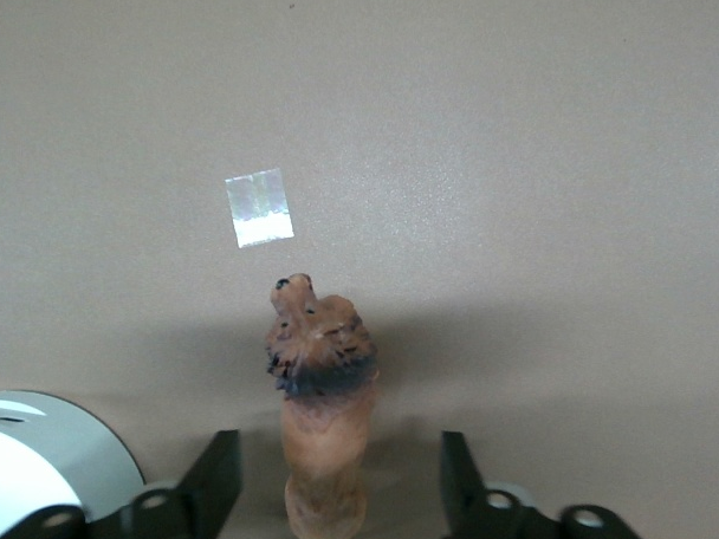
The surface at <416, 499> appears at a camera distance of 194 mm.
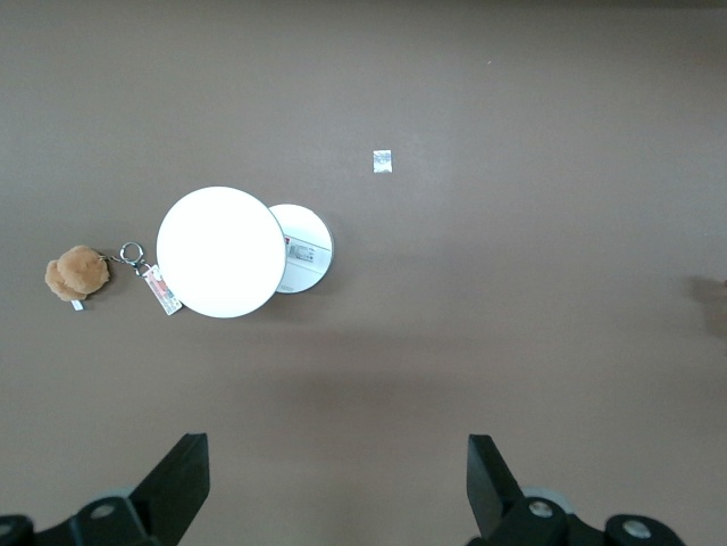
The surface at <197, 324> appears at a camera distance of 624 mm.
